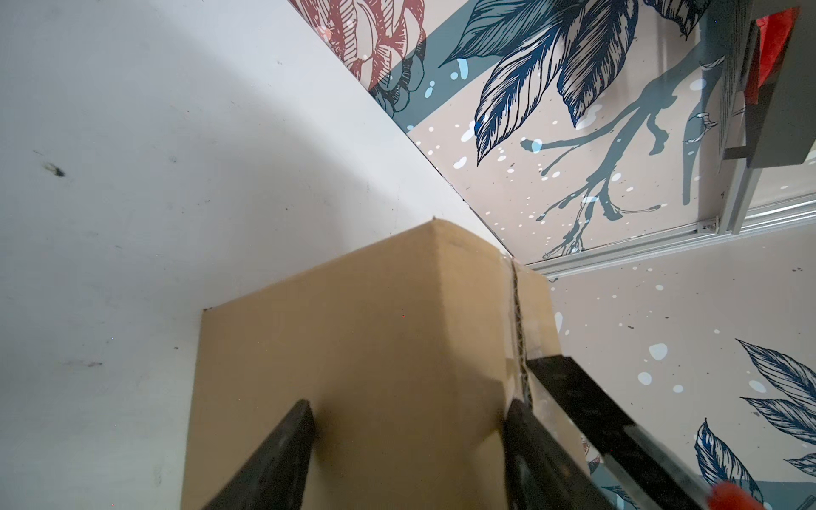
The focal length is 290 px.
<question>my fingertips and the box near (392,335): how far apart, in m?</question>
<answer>0.031 meters.</answer>
